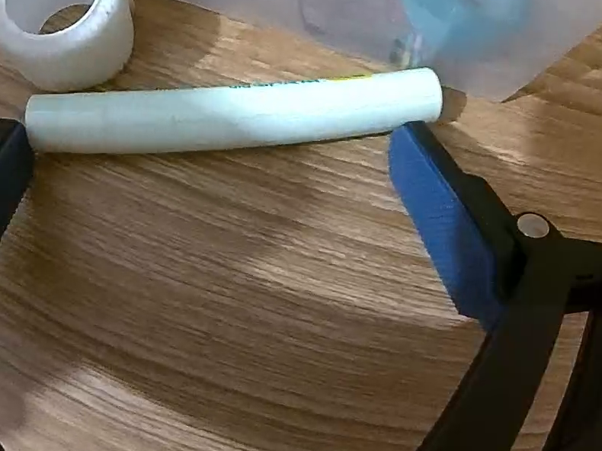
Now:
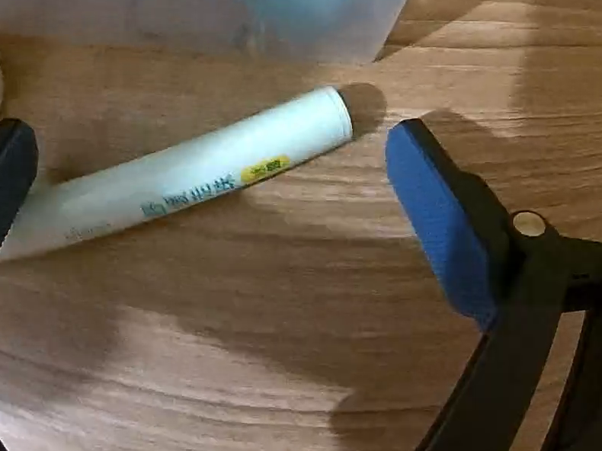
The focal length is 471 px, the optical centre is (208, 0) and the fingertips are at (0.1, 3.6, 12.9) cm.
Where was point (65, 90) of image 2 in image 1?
[203, 61]
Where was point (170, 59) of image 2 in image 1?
[321, 53]
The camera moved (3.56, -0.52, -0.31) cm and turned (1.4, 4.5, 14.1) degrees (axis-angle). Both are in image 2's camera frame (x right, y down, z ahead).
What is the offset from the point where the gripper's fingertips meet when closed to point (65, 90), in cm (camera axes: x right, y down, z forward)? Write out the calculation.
In image 1: (203, 61)
Lens distortion: small
With the camera's turn undone = (203, 61) rotated by (-1.4, -4.5, -14.1) degrees = (183, 77)
Parallax in x = 183 - 65 = 118 px
Pixels from centre = 183 - 208 = -25 px
Depth = (focal length × move right - pixels from centre × move ahead) / parallax = (471 × 3.56 - (-25) × (-0.31)) / 118 = (1676.76 - 7.75) / 118 = 1669.01 / 118 = 14.1 cm
Right of the camera ≈ -4.5 cm
Down from the camera ≈ 2.8 cm
Offset = (right, down, depth) - fingertips = (-4.5, 2.8, 14.1) - (0.1, 3.6, 12.9) = (-4.6, -0.8, 1.2) cm
If I closed now, would that point be between the fingertips? maybe
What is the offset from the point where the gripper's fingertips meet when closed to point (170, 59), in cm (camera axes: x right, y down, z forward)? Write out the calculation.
In image 1: (321, 53)
Lens distortion: small
With the camera's turn undone = (321, 53) rotated by (-1.4, -4.5, -14.1) degrees = (294, 39)
Parallax in x = 294 - 170 = 124 px
Pixels from centre = 294 - 208 = 86 px
Depth = (focal length × move right - pixels from centre × move ahead) / parallax = (471 × 3.56 - 86 × (-0.31)) / 124 = (1676.76 - (-26.66)) / 124 = 1703.42 / 124 = 13.7 cm
Right of the camera = (x - centre x) × depth / focal length = (170 - 208) × 13.7 / 471 = -1.1 cm
Down from the camera = (y - centre y) × depth / focal length = (59 - 0) × 13.7 / 471 = 1.7 cm
Offset = (right, down, depth) - fingertips = (-1.1, 1.7, 13.7) - (0.1, 3.6, 12.9) = (-1.2, -1.9, 0.8) cm
If I closed now, would that point be between the fingertips? maybe
